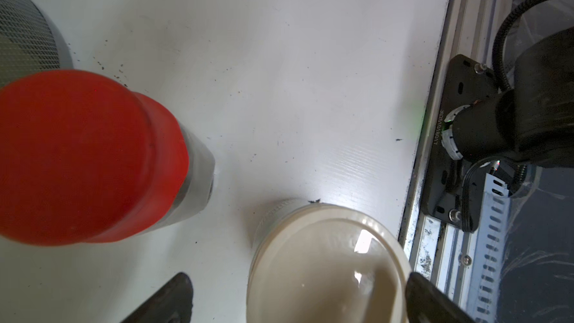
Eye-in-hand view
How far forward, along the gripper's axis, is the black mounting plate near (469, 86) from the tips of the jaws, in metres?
0.216 metres
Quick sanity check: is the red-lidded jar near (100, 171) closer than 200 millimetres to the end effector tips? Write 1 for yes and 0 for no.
1
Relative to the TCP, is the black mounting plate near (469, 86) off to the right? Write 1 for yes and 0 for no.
1
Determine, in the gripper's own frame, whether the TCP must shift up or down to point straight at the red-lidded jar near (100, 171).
up
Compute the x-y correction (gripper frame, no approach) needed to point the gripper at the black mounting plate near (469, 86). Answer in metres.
0.210 metres right, then 0.044 metres up
